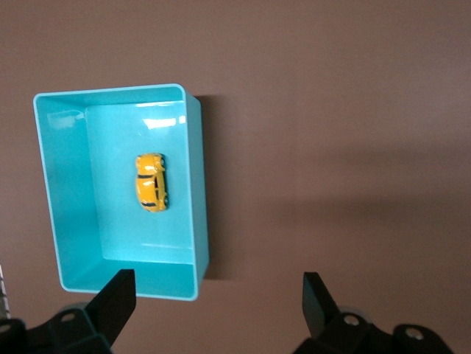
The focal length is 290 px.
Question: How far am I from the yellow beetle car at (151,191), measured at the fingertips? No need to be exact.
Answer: Around 36 cm to the yellow beetle car at (151,191).

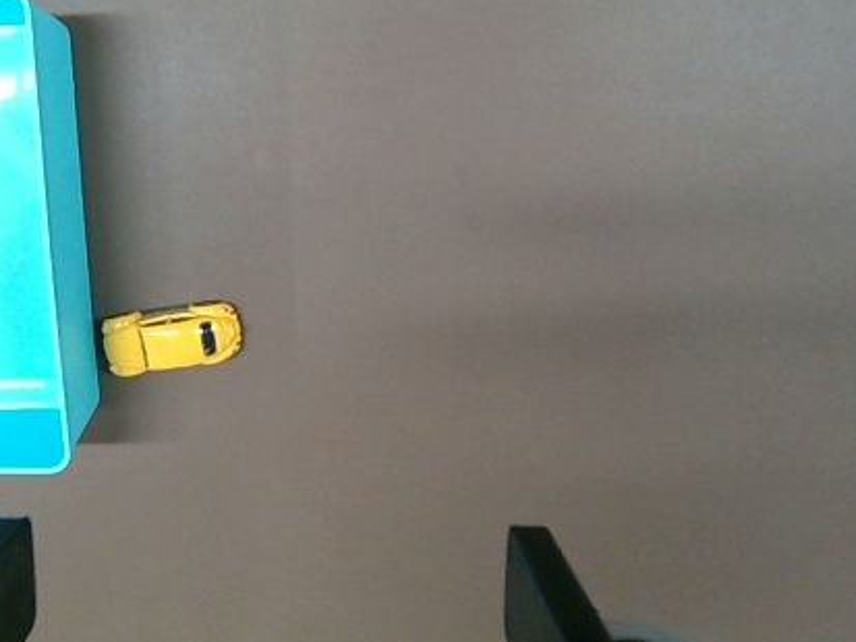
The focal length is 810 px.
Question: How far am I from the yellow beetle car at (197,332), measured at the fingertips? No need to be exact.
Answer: Around 44 cm to the yellow beetle car at (197,332).

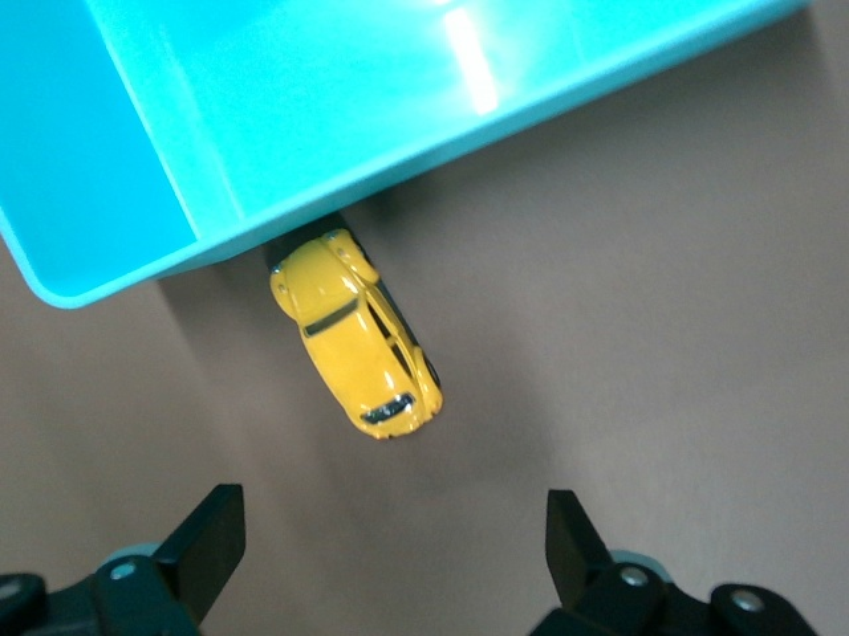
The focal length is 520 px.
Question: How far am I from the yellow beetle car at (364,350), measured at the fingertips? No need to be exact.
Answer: Around 9 cm to the yellow beetle car at (364,350).

